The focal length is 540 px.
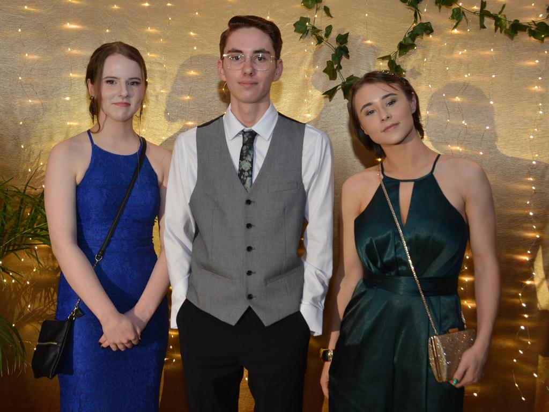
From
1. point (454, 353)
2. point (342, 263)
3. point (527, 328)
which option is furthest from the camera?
point (527, 328)

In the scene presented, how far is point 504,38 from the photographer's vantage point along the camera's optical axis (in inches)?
116

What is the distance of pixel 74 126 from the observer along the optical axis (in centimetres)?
310

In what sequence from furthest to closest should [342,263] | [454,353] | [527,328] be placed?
[527,328] → [342,263] → [454,353]

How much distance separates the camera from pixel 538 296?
117 inches

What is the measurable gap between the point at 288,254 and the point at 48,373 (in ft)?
3.36

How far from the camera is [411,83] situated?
9.90ft

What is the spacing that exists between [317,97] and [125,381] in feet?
5.85

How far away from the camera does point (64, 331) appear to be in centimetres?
211

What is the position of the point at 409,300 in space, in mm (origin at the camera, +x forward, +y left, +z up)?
(2049, -508, -356)

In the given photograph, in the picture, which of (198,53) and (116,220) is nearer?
(116,220)

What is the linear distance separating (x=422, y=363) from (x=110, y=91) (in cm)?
162

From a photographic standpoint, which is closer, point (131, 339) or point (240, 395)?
point (131, 339)

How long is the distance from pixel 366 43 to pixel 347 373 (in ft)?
5.86

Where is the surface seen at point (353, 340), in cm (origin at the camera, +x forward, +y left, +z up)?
(214, -31, -53)

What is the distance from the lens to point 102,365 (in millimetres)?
2176

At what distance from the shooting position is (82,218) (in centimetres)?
220

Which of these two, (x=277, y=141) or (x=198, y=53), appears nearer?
(x=277, y=141)

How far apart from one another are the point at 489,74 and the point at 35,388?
311cm

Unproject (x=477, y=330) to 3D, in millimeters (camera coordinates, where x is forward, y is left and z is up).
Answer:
(2012, -752, -461)

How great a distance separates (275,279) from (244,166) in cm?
43

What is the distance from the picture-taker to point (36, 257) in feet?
9.11

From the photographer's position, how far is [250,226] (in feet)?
6.32
